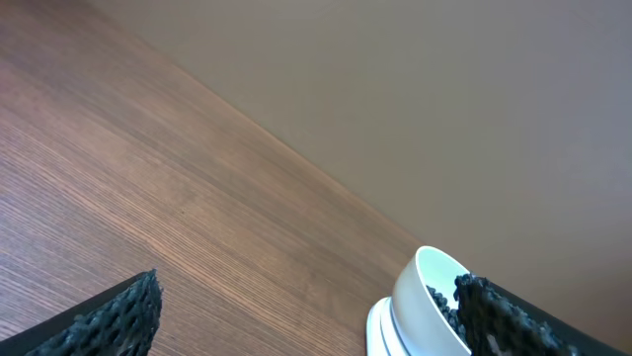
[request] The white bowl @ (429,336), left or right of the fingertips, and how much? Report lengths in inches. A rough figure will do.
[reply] right by 4
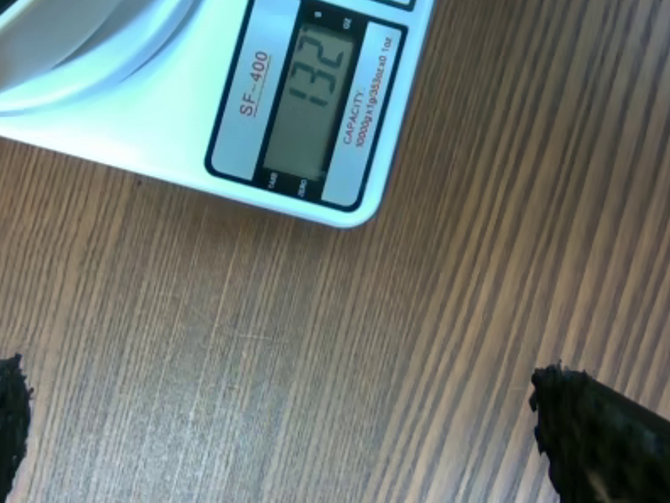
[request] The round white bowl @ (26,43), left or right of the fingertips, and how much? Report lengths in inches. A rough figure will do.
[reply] left by 2
